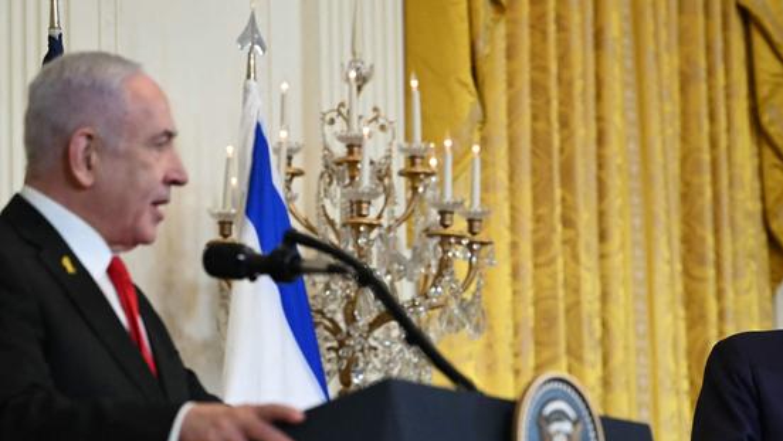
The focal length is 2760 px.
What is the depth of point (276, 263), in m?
3.83
